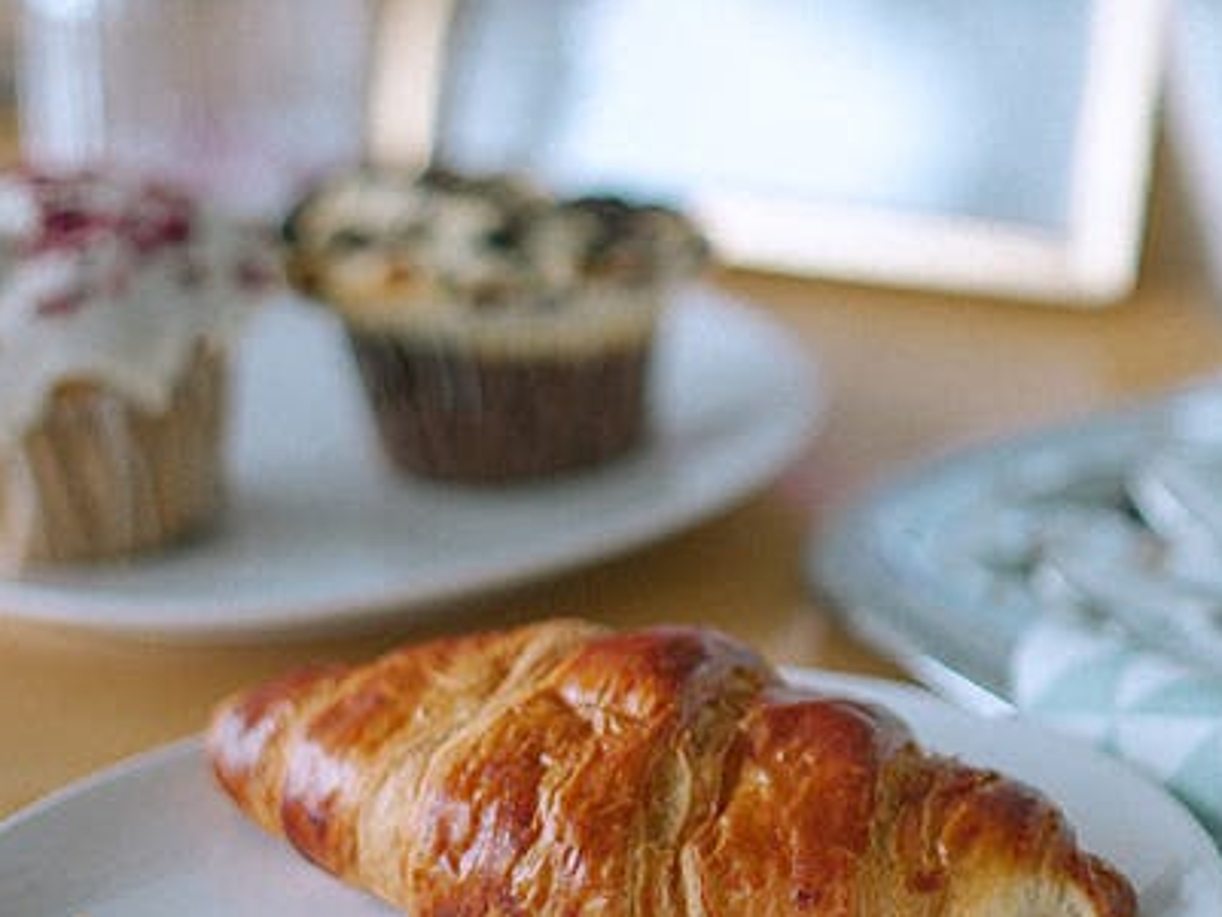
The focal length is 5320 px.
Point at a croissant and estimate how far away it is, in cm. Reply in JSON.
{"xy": [656, 811], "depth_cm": 83.8}
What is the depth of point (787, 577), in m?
1.04
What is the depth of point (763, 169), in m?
1.24
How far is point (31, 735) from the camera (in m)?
0.97
